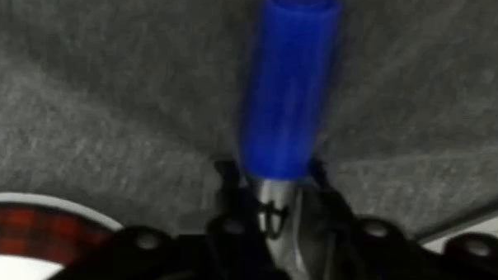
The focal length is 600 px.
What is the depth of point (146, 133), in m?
0.164
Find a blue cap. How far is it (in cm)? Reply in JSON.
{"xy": [303, 7], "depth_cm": 13.3}
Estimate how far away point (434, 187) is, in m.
0.174
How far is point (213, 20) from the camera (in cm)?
14.4
